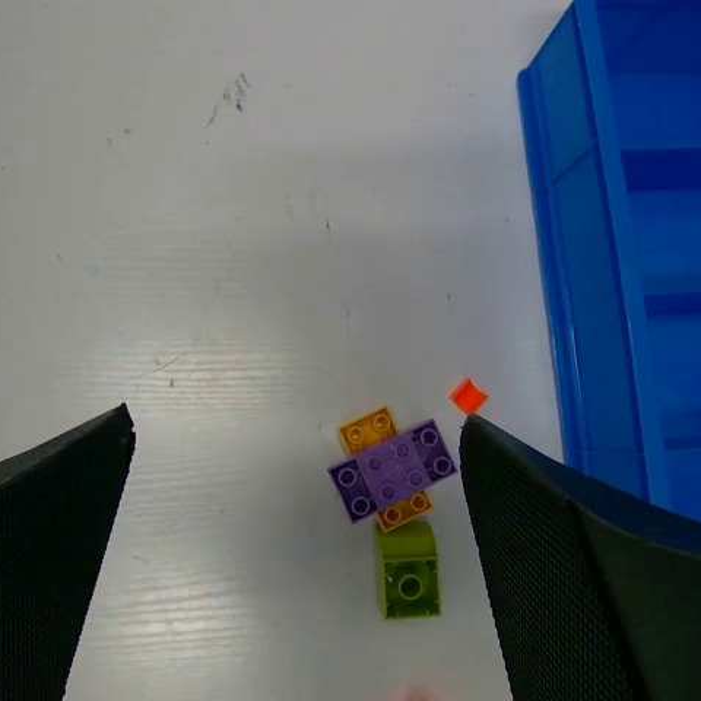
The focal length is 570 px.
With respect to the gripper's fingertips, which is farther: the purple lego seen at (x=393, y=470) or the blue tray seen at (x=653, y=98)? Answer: The blue tray
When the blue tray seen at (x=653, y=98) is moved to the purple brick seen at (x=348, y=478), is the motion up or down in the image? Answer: Down
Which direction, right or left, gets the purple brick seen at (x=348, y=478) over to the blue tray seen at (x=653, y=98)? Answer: Right
